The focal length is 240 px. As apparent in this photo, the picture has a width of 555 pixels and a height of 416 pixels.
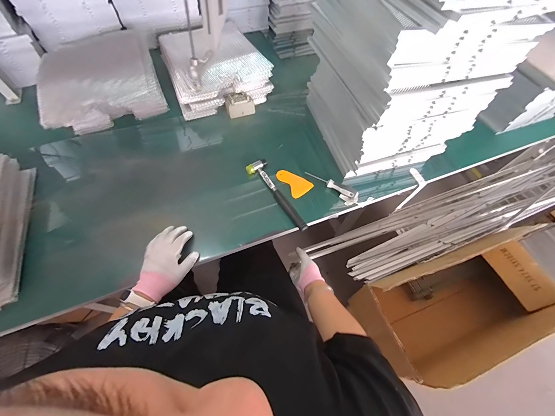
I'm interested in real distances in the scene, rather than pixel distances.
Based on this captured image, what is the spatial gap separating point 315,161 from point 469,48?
2.205 ft

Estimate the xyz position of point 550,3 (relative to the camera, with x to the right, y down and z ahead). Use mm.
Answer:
(412, -309, 369)

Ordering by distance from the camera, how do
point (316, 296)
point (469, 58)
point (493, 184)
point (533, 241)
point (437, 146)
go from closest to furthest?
point (469, 58)
point (316, 296)
point (437, 146)
point (493, 184)
point (533, 241)

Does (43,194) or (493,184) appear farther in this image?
(493,184)

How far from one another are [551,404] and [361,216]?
1211 millimetres

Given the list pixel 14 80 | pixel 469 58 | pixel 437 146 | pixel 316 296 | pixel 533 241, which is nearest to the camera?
pixel 469 58

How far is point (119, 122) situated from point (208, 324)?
745 millimetres

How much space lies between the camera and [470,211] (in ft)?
2.876

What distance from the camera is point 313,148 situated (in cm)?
105.2

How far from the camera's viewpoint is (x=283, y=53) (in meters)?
1.126

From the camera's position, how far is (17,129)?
747 millimetres

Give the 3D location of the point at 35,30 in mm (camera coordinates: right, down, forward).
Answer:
(-766, -564, 773)

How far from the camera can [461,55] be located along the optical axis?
410 mm

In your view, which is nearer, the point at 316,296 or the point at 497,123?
the point at 316,296

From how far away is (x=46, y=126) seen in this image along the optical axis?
2.050 ft

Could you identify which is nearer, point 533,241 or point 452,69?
point 452,69

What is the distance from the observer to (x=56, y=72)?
2.241ft

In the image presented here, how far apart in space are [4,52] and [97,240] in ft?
2.147

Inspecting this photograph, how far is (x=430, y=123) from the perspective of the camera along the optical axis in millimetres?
540

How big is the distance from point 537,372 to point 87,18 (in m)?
2.412

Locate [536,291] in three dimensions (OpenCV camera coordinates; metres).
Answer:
(0.807, 0.262, 0.761)

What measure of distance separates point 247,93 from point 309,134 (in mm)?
342

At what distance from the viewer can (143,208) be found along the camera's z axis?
1041 millimetres
